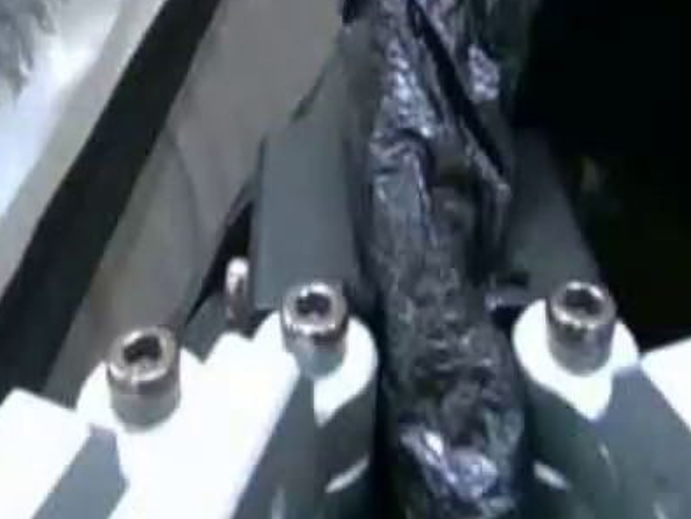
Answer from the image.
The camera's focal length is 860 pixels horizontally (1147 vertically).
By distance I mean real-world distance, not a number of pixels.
Q: Straight-line distance, point (681, 435) to point (153, 290)?
A: 53.6 cm
Q: How far away does point (477, 312) sit from the point where this was shot?
A: 10.3 cm
Q: How much distance separates the camera from point (569, 358)?
A: 9.9 cm
Q: Estimate the camera's range to point (393, 426).
A: 10.0 cm
Q: Point (153, 290) vs point (223, 477): is the first one nearer the camera? Return a boolean.
A: false
Q: How far away does point (509, 225) sit from the point where this was shot?
A: 11.4 cm
Q: what depth is point (681, 435) at
A: 8.4 cm
Q: Tell me how far it is between point (509, 225) and point (393, 426).
A: 2.8 cm
